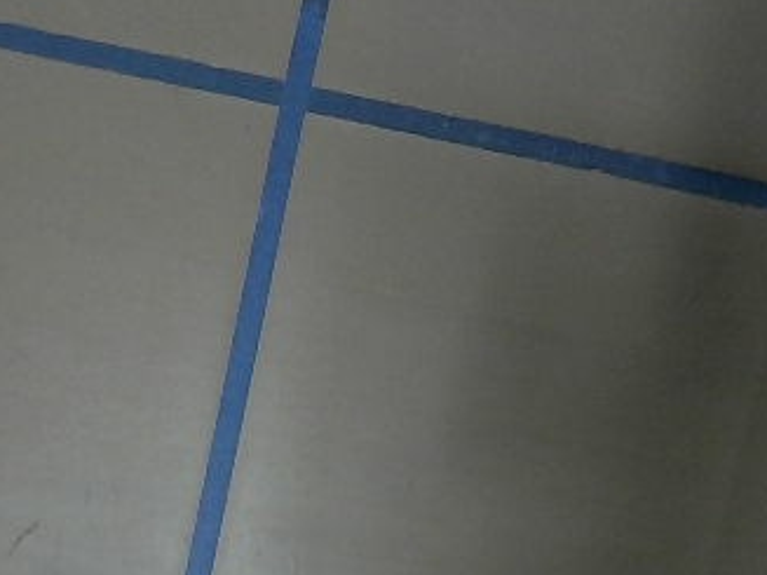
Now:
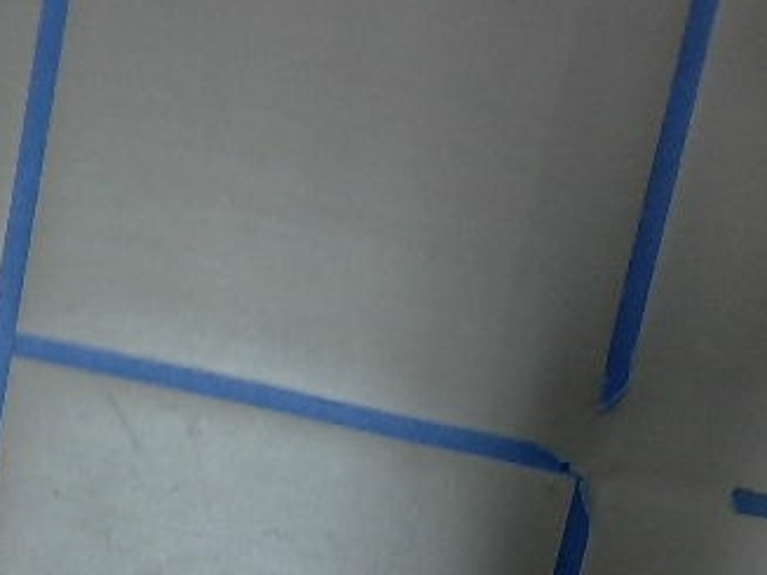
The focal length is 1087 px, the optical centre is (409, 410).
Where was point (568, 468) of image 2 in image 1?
out of view
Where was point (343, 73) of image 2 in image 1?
[525, 437]
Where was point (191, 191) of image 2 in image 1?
[371, 550]
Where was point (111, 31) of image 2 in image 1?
[294, 395]
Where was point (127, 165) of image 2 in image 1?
[307, 525]
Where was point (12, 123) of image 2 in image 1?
[191, 483]
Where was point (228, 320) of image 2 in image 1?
out of view
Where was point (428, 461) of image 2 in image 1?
out of view
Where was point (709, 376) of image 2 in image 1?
out of view
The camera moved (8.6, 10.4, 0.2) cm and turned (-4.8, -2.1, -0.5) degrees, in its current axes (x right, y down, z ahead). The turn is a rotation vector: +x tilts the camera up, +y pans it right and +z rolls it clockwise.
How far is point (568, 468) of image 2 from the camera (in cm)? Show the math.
In image 1: out of view, so can't triangulate
Estimated depth ≈ 43.1 cm
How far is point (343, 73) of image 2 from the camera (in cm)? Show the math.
In image 1: (525, 437)
Lens distortion: small
With the camera's turn undone = (525, 437) rotated by (4.8, 2.1, 0.5) degrees = (566, 347)
Parallax in y = 347 − 73 = 274 px
Pixels from centre = 347 − 410 = -63 px
Depth = (focal length × move down − pixels from centre × move ahead) / parallax = (1087 × 10.4 − (-63) × 0.2) / 274 = (11304.8 − (-12.6)) / 274 = 11317.4 / 274 = 41.3 cm
